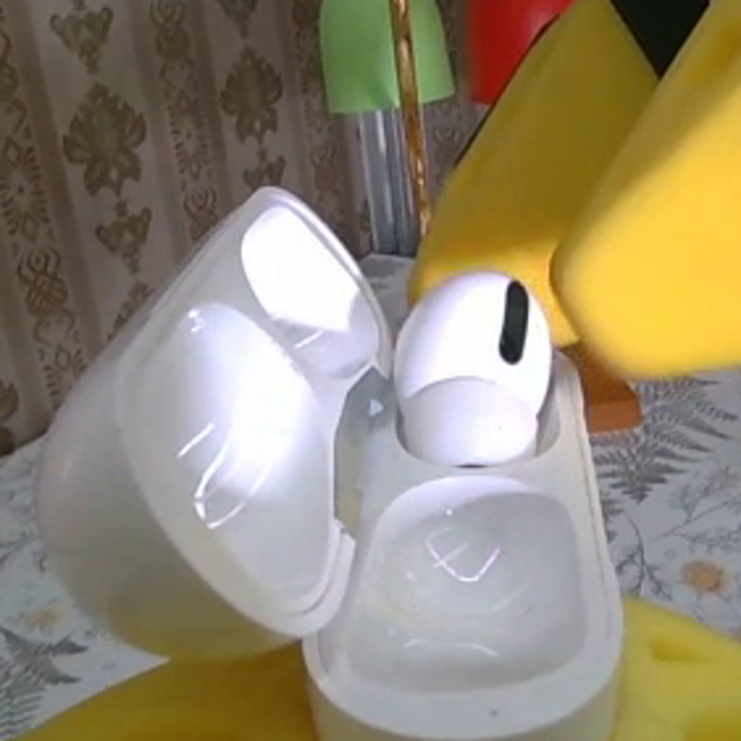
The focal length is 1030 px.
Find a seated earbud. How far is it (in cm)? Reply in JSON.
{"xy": [476, 358], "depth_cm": 9.2}
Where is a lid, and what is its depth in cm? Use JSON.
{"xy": [185, 484], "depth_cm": 5.9}
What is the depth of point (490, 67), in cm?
61.3
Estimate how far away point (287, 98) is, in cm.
81.2
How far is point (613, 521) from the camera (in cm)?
49.8
